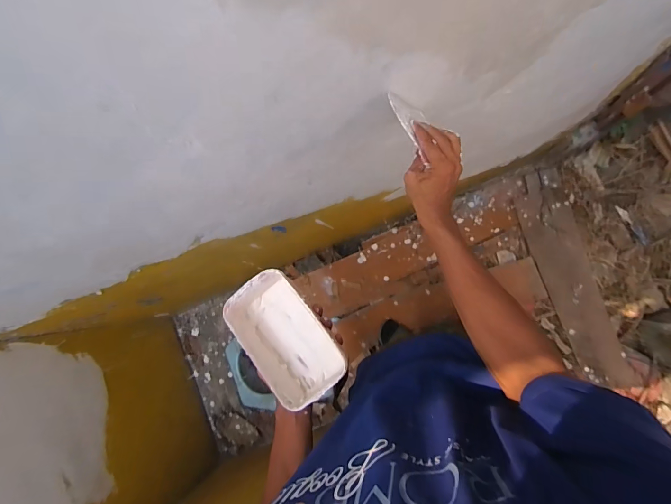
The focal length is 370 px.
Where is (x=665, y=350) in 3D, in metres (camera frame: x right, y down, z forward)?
(1.079, 0.320, 1.229)

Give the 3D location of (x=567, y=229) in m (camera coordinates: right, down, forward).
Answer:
(0.838, -0.082, 1.349)

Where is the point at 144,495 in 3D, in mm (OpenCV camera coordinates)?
(-564, 717, 1089)

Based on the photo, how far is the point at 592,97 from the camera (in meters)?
0.936

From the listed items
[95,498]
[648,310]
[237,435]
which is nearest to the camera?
[95,498]

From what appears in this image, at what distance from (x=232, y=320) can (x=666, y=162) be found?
1696 millimetres

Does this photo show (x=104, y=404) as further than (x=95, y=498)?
Yes

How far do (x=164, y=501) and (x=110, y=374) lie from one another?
0.426 m

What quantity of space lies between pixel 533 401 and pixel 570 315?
3.813ft

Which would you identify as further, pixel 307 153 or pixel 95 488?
pixel 95 488

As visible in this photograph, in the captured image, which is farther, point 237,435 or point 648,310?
point 237,435

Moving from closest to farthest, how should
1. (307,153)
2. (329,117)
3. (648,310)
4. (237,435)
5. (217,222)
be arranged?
(329,117) → (307,153) → (217,222) → (648,310) → (237,435)

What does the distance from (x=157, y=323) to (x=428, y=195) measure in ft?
3.969

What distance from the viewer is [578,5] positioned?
0.495 metres

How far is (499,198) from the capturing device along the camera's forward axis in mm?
1427

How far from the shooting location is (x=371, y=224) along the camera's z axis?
4.853ft

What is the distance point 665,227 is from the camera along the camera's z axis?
135.7cm

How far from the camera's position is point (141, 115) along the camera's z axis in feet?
1.183

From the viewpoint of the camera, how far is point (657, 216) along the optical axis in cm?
137.2

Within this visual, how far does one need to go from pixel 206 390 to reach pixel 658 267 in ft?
5.825

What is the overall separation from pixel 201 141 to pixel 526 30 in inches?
17.95

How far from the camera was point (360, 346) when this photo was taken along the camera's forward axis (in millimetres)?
1410

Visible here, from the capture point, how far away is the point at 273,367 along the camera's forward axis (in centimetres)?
54.8
